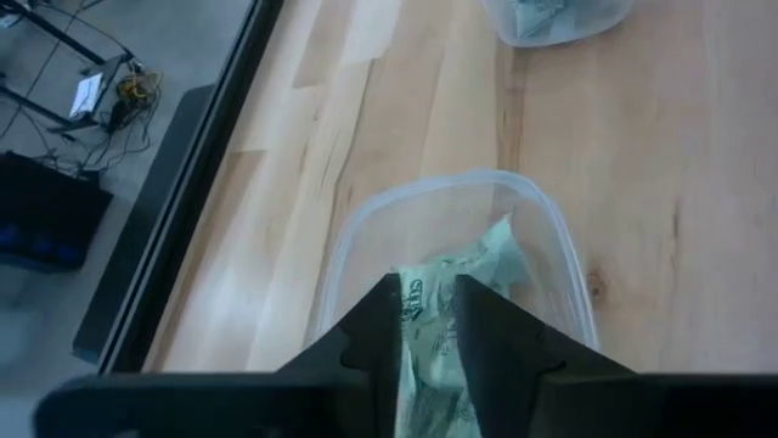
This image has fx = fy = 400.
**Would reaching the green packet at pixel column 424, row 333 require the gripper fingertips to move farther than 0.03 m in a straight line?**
yes

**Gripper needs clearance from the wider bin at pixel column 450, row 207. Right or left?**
left

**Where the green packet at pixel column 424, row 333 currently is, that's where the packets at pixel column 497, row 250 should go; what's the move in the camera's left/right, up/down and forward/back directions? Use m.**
left 0.029 m, down 0.034 m, forward 0.002 m

